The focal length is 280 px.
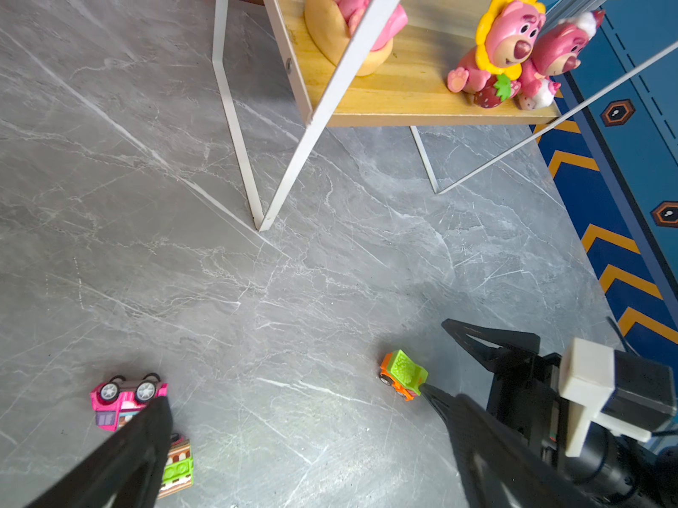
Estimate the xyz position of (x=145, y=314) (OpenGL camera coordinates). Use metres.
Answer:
(-0.164, -0.048, -0.227)

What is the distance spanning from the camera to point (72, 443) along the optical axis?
0.187 m

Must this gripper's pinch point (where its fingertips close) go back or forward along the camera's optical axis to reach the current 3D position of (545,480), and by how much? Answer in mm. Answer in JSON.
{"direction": "back", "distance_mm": 29}

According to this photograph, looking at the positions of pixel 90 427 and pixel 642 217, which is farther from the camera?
pixel 642 217

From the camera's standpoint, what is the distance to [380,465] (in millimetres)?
292

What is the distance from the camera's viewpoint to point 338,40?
6.46 inches

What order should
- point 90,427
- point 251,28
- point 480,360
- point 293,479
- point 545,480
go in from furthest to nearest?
point 251,28 → point 480,360 → point 293,479 → point 90,427 → point 545,480

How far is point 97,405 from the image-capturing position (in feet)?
0.584

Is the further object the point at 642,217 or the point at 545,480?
the point at 642,217

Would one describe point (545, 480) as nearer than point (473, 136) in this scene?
Yes

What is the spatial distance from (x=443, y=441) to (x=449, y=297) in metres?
0.159

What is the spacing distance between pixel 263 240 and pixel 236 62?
0.714ft

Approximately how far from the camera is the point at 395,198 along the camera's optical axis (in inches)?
15.82

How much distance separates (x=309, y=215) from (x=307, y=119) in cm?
17.1

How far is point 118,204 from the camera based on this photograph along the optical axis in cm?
23.8

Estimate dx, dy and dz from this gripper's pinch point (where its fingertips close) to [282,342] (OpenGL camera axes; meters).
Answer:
(-0.047, -0.031, -0.181)

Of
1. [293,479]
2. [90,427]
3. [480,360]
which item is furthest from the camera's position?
[480,360]

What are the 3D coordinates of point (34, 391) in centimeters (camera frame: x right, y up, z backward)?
(-21.6, -9.1, -18.3)

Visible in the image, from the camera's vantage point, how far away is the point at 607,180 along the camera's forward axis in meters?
0.620

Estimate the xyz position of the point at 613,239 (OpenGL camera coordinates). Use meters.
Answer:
(0.544, 0.028, -0.626)

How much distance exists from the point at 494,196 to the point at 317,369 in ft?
1.377

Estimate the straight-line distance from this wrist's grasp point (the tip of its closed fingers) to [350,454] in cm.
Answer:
22.9

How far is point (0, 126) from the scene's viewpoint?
0.686 feet

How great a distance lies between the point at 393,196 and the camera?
40.1 cm

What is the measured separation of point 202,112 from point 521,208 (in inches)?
21.20

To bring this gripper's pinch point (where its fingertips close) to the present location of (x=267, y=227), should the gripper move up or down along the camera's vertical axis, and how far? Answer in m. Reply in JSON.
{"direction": "up", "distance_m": 0.074}

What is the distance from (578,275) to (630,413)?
464 mm
